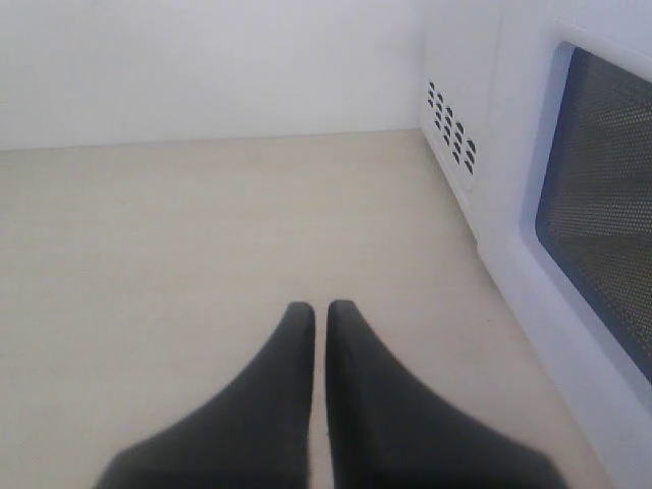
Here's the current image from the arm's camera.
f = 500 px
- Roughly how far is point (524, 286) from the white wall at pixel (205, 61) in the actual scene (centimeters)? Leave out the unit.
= 42.1
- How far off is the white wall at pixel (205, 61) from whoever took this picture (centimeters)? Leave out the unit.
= 57.1
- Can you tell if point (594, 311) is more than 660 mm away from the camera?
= no
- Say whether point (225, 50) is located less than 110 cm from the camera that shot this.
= yes
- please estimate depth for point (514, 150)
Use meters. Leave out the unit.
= 0.327
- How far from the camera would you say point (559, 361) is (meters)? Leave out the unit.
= 0.301
